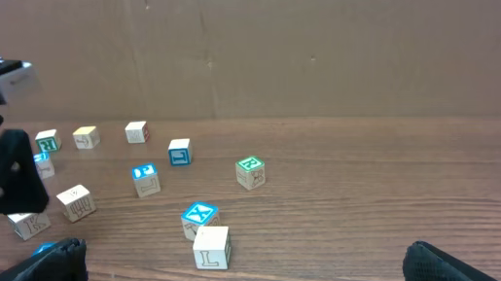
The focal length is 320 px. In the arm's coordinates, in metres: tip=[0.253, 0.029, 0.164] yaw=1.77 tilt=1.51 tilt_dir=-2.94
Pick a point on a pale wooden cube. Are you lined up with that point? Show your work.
Pale wooden cube: pixel (212, 240)
Where the gripper would land if lowered vertically: below the picture
Offset right in the picture ≈ -0.051 m
Offset up in the picture ≈ 0.154 m
Picture right, in the arm's axes = (cos(yaw), sin(yaw)) = (cos(1.77), sin(1.77)) = (-0.198, 0.980)
Picture up, in the arm's axes = (-sin(yaw), cos(yaw)) = (-0.980, -0.198)
Move = offset right · picture right + offset up · picture up = -0.051 · (-0.198, 0.980) + 0.154 · (-0.980, -0.198) = (-0.141, -0.080) m
Goal = tip + move = (0.253, 0.029) + (-0.141, -0.080) = (0.112, -0.051) m
Length of the move = √((-0.141)² + (-0.080)²) = 0.162 m
Lined up (within 0.02 m)? 0.162 ≥ 0.02, so no
